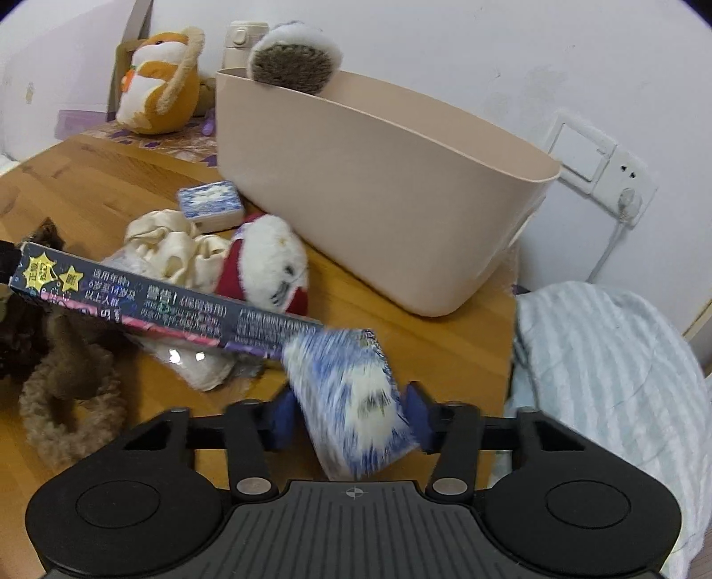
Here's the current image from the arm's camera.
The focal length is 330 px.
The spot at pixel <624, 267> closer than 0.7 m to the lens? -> yes
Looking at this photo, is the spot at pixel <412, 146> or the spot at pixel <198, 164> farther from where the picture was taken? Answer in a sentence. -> The spot at pixel <198, 164> is further away.
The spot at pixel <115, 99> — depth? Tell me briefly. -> Depth: 0.444 m.
